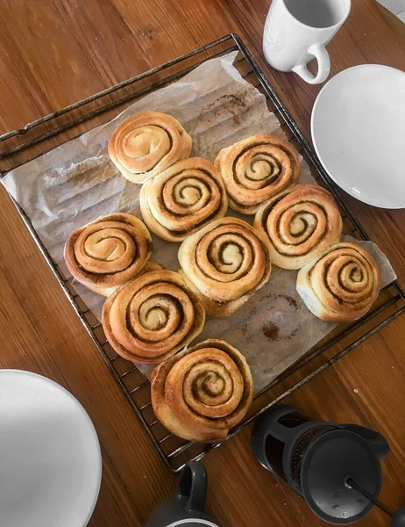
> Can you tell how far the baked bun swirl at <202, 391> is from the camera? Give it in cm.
85.7 cm
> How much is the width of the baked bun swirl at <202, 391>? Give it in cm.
11.0 cm
